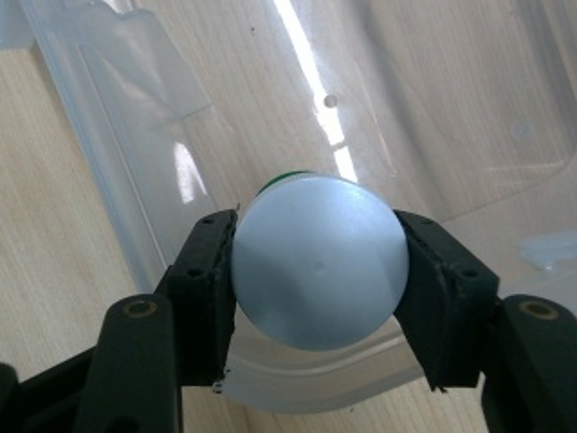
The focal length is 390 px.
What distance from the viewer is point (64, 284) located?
18.2cm

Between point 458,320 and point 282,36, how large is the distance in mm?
150

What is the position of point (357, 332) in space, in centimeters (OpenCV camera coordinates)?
(1.5, 2.6, 8.7)

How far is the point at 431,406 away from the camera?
192 mm

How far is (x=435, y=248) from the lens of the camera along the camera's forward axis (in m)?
0.08

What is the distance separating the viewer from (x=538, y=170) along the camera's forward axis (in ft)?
0.61

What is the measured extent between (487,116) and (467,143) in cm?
1.6

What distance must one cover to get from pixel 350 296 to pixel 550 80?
0.551 feet

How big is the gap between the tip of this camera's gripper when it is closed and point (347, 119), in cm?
8.8

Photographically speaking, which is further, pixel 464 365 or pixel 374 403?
pixel 374 403

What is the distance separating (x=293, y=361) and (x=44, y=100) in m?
0.17

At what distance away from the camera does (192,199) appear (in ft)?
0.59

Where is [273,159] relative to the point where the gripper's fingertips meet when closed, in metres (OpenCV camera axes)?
(-0.013, -0.033, 0.069)

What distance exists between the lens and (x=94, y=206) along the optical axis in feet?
0.59

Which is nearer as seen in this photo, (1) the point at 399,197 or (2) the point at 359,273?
(2) the point at 359,273

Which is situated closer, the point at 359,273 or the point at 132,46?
the point at 359,273

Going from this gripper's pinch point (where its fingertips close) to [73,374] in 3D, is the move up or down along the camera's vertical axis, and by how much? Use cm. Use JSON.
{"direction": "down", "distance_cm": 2.0}

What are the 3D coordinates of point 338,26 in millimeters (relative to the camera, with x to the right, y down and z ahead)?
(23, -87, 179)

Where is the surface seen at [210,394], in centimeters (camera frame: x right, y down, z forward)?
(-3.8, 8.5, 18.7)

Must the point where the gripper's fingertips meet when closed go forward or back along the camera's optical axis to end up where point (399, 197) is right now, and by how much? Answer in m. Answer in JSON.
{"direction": "forward", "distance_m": 0.072}

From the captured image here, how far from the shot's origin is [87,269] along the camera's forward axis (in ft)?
0.60

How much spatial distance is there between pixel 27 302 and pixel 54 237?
1.34 inches

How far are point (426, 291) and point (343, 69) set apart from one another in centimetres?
12.9

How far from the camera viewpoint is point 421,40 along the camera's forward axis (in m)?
0.18

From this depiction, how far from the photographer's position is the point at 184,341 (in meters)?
0.07
